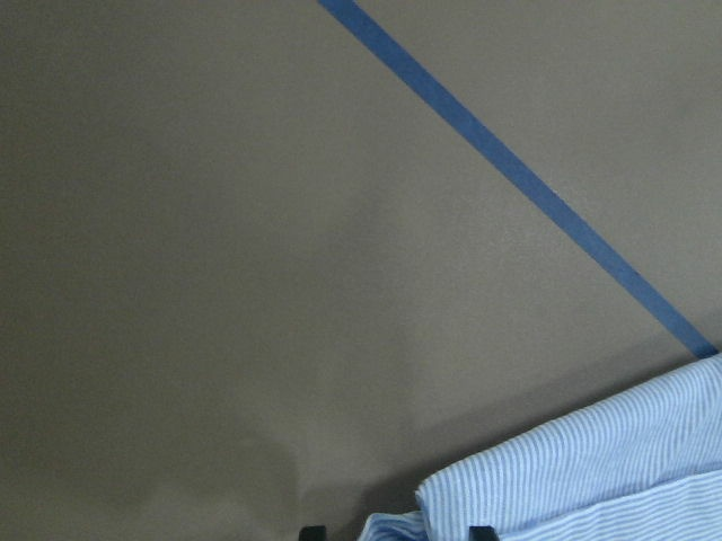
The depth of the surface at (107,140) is 0.15 m.
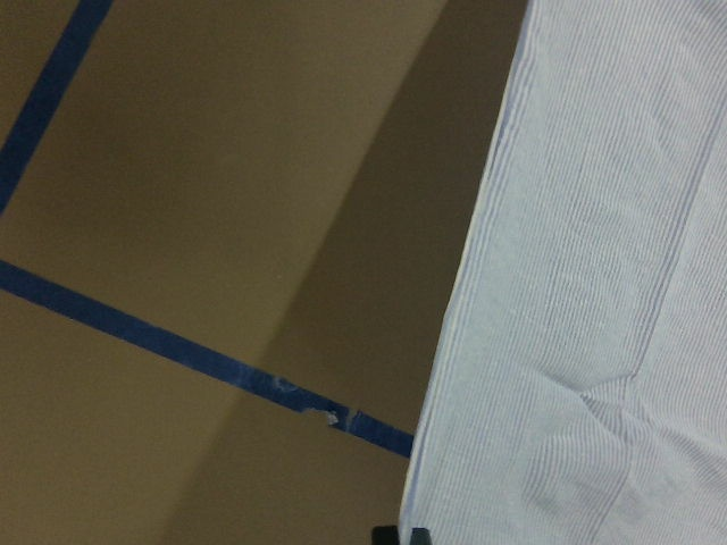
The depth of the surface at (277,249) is 0.21 m.
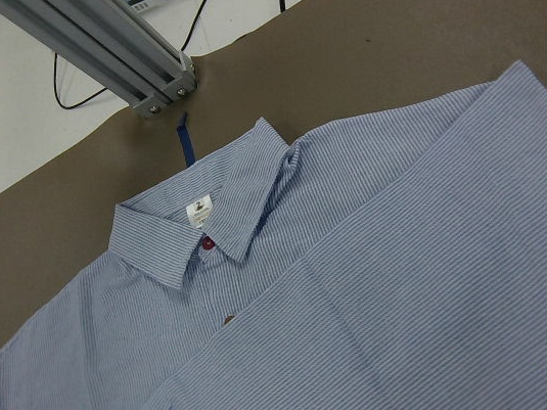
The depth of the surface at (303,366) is 0.32 m.
